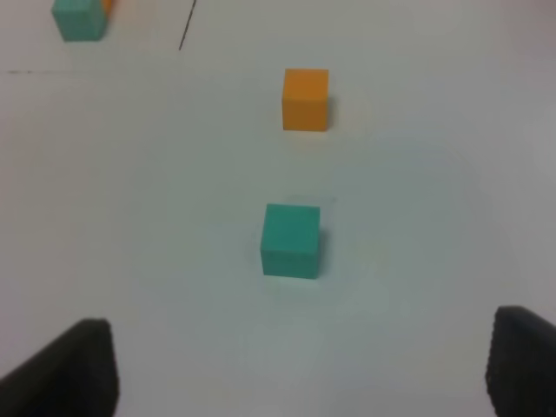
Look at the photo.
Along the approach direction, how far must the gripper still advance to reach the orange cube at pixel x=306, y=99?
35.9cm
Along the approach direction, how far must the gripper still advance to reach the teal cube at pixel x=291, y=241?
23.4cm
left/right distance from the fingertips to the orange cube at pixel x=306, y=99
2.3cm to the right
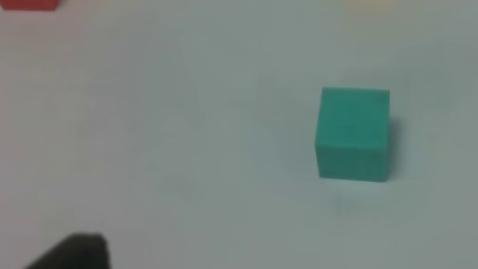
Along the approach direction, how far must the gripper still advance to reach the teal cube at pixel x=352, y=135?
23.4cm
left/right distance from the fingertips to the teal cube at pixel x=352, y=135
1.6cm to the right
